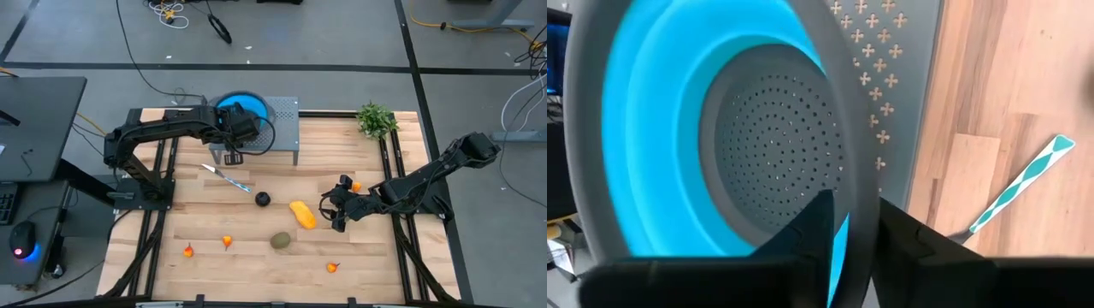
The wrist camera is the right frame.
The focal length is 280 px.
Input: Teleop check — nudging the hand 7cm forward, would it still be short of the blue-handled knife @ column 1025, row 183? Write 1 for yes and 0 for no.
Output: 1
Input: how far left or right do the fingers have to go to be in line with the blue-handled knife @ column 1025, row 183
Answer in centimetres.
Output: 17.9cm right.
